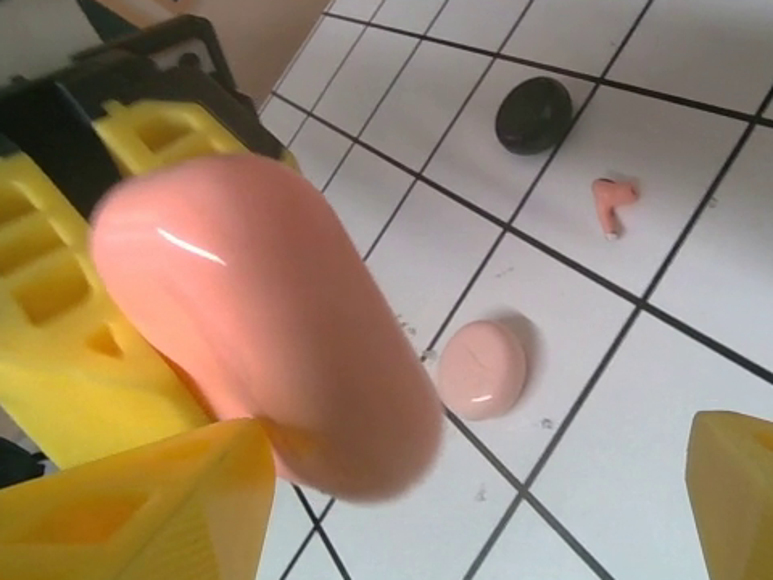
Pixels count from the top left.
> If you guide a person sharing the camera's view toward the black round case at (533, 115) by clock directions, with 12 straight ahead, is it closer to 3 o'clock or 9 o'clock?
3 o'clock
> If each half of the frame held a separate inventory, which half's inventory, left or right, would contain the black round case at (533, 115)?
Right
